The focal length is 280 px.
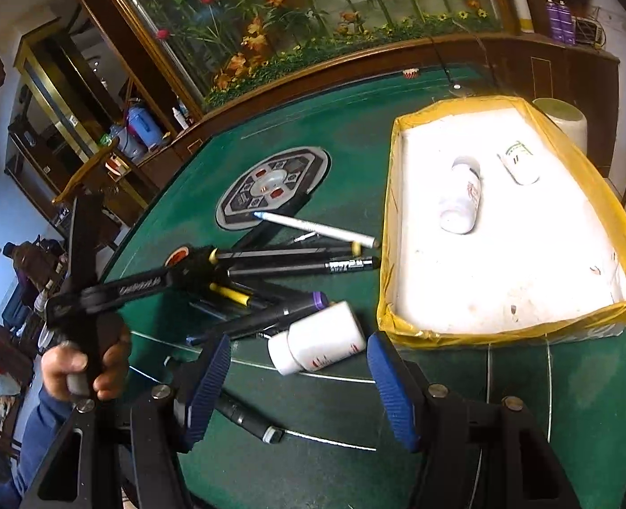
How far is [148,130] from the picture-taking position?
1504 millimetres

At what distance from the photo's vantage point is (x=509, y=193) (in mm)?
203

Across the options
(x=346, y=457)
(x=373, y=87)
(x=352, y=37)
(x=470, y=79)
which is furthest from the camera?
(x=352, y=37)

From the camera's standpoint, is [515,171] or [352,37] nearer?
[515,171]

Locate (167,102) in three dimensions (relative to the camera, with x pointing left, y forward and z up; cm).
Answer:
(92.8, 140.7, 100.2)

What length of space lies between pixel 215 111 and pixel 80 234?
151.8 cm

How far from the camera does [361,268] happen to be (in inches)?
8.89

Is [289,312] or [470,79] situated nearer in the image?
[289,312]

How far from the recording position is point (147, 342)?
0.280 metres

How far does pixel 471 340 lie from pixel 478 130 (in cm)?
25.3

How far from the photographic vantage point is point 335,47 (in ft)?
3.486

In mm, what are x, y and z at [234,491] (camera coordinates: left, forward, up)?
(55, 138, -171)

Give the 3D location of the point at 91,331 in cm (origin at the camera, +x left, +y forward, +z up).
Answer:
(17.9, 16.3, -6.2)

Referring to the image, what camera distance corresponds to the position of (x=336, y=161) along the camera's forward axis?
36.6 cm

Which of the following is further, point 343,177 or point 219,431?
point 343,177

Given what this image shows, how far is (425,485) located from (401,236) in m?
0.202

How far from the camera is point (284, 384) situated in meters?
0.187

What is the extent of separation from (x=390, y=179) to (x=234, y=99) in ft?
4.780

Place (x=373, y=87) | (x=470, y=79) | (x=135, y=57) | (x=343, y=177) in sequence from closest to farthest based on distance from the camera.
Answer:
(x=343, y=177) → (x=470, y=79) → (x=373, y=87) → (x=135, y=57)

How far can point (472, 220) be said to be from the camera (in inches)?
7.48

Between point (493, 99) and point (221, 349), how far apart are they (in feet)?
1.248

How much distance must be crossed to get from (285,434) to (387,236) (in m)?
0.156

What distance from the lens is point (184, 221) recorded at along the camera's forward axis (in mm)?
453
